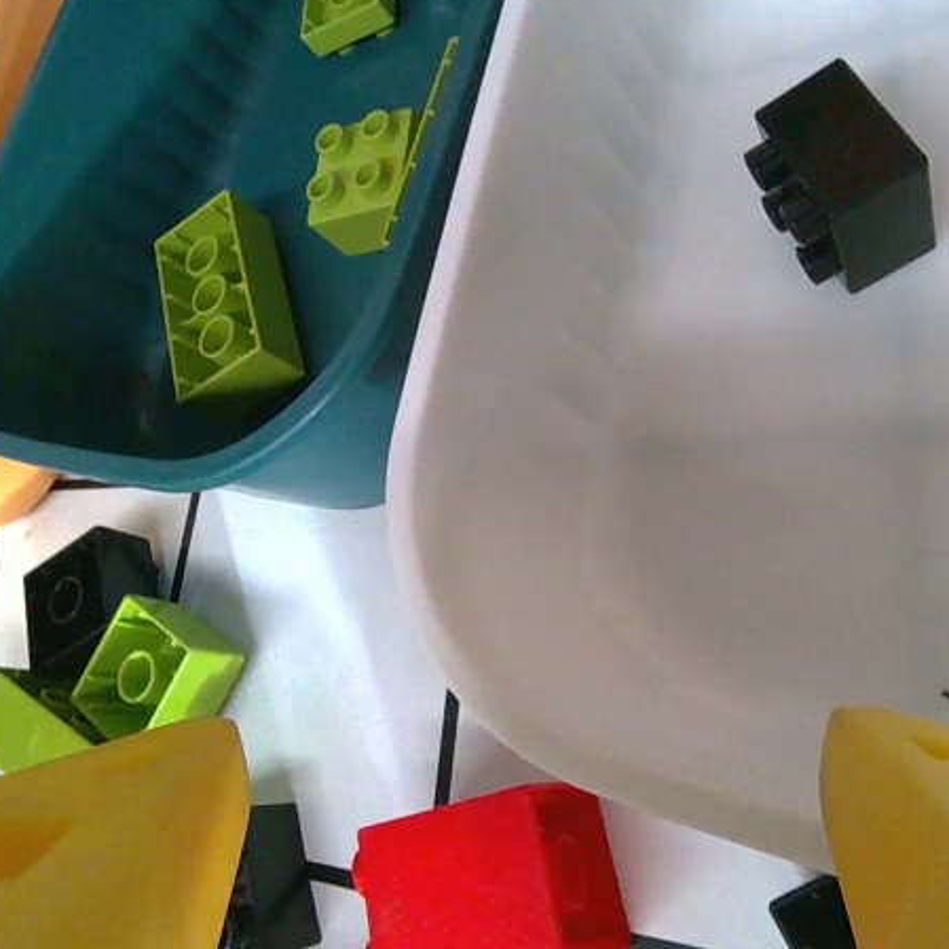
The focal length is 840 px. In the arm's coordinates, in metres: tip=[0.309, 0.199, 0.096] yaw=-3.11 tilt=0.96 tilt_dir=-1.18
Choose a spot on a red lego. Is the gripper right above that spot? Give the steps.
Red lego: at (489, 873)
Going straight down, the gripper lands at: (597, 766)
Error right in the image ≈ -0.037 m
Error up in the image ≈ -0.016 m
Image right, in the arm's axes = (cos(yaw), sin(yaw)) = (cos(-3.11), sin(-3.11)) = (-1.000, -0.032)
Image up, in the arm's axes = (-sin(yaw), cos(yaw)) = (0.032, -1.000)
Move = error right * image right + error up * image up = -0.037 * (-1.000, -0.032) + (-0.016) * (0.032, -1.000) = (0.036, 0.017) m
Target = tip + move = (0.309, 0.199) + (0.036, 0.017) = (0.345, 0.216) m
Distance to move = sqrt(0.036^2 + 0.017^2) = 0.040 m
Lined up (within 0.02 m)? 0.040 >= 0.02, so no
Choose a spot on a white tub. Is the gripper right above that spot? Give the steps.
White tub: at (723, 463)
Going straight down, the gripper lands at: (597, 766)
Error right in the image ≈ 0.008 m
Error up in the image ≈ 0.063 m
Image right, in the arm's axes = (cos(yaw), sin(yaw)) = (cos(-3.11), sin(-3.11)) = (-1.000, -0.032)
Image up, in the arm's axes = (-sin(yaw), cos(yaw)) = (0.032, -1.000)
Move = error right * image right + error up * image up = 0.008 * (-1.000, -0.032) + 0.063 * (0.032, -1.000) = (-0.006, -0.063) m
Target = tip + move = (0.309, 0.199) + (-0.006, -0.063) = (0.303, 0.136) m
Distance to move = sqrt((-0.006)^2 + (-0.063)^2) = 0.063 m
Lined up (within 0.02 m)? 0.063 >= 0.02, so no
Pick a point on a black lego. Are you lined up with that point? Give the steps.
Black lego: at (846, 174)
Going straight down, the gripper lands at: (597, 766)
Error right in the image ≈ 0.043 m
Error up in the image ≈ 0.102 m
Image right, in the arm's axes = (cos(yaw), sin(yaw)) = (cos(-3.11), sin(-3.11)) = (-1.000, -0.032)
Image up, in the arm's axes = (-sin(yaw), cos(yaw)) = (0.032, -1.000)
Move = error right * image right + error up * image up = 0.043 * (-1.000, -0.032) + 0.102 * (0.032, -1.000) = (-0.040, -0.103) m
Target = tip + move = (0.309, 0.199) + (-0.040, -0.103) = (0.269, 0.096) m
Distance to move = sqrt((-0.040)^2 + (-0.103)^2) = 0.110 m
Lined up (within 0.02 m)? 0.110 >= 0.02, so no
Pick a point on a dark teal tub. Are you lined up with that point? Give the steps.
Dark teal tub: at (91, 356)
Going straight down, the gripper lands at: (597, 766)
Error right in the image ≈ -0.178 m
Error up in the image ≈ 0.128 m
Image right, in the arm's axes = (cos(yaw), sin(yaw)) = (cos(-3.11), sin(-3.11)) = (-1.000, -0.032)
Image up, in the arm's axes = (-sin(yaw), cos(yaw)) = (0.032, -1.000)
Move = error right * image right + error up * image up = -0.178 * (-1.000, -0.032) + 0.128 * (0.032, -1.000) = (0.182, -0.122) m
Target = tip + move = (0.309, 0.199) + (0.182, -0.122) = (0.491, 0.077) m
Distance to move = sqrt(0.182^2 + (-0.122)^2) = 0.219 m
Lined up (within 0.02 m)? 0.219 >= 0.02, so no
